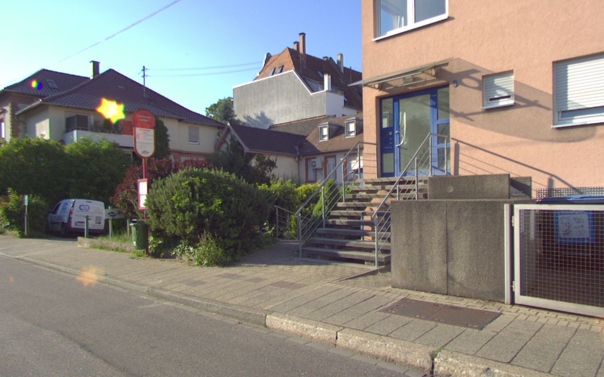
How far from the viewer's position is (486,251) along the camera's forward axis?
537 cm

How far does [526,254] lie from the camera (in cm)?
507

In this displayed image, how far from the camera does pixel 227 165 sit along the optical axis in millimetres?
32567

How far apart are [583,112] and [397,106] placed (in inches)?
165

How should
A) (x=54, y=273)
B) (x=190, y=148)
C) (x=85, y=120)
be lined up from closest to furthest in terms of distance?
(x=54, y=273), (x=85, y=120), (x=190, y=148)

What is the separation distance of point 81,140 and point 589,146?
78.3 feet

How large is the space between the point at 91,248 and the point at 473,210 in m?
11.8

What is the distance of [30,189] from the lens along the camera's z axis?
2254 cm

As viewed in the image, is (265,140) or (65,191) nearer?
(65,191)

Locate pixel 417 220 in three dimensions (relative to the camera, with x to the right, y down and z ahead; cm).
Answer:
(162, 44, 597)

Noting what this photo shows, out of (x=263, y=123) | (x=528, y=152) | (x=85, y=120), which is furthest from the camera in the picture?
(x=263, y=123)

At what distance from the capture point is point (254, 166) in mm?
34084

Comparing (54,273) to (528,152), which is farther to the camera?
(54,273)

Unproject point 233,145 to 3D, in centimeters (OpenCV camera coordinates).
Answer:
(-550, -337, 3491)

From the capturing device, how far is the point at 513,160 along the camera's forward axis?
29.7 ft

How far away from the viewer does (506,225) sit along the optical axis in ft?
17.2

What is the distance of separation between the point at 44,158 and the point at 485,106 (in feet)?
72.4

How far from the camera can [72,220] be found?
19777 millimetres

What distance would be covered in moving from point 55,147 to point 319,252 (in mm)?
20243

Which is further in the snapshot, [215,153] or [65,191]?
[215,153]

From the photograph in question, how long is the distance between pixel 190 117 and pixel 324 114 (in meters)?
14.0

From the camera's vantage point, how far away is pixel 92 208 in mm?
20376

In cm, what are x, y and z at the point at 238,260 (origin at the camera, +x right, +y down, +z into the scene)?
(-136, 148, 917)
